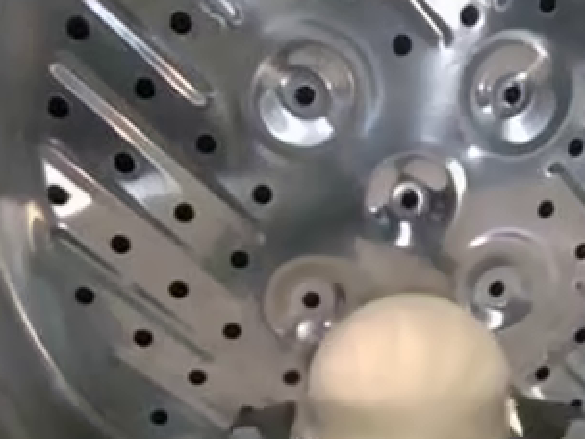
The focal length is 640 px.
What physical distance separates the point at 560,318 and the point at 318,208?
0.363ft

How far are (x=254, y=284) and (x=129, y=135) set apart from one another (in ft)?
0.215

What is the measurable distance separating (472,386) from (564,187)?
0.083 meters

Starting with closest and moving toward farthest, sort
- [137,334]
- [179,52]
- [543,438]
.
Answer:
1. [543,438]
2. [179,52]
3. [137,334]

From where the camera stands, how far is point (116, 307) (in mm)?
235

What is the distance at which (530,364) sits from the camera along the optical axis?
25.1 cm

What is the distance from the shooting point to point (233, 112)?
0.718ft

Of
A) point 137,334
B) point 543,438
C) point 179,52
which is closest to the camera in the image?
point 543,438

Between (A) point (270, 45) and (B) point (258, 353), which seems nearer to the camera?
(A) point (270, 45)

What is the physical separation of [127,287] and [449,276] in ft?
0.385

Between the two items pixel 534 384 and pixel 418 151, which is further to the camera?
pixel 534 384

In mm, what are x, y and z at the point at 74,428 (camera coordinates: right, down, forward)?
(-73, 71, 222)

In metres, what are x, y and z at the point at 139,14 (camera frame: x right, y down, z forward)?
(-0.045, -0.062, 0.210)

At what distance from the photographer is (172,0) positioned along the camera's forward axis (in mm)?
209

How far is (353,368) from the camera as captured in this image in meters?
0.232

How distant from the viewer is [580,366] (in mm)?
252

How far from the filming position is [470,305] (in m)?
0.241

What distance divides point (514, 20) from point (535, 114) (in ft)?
0.109

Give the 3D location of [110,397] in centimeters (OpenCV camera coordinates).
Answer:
(-6.5, 6.5, 23.6)

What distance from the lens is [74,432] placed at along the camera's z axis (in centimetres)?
22.2

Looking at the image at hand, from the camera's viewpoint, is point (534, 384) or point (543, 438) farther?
point (534, 384)

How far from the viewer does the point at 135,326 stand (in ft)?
0.781

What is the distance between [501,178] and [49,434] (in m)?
0.177
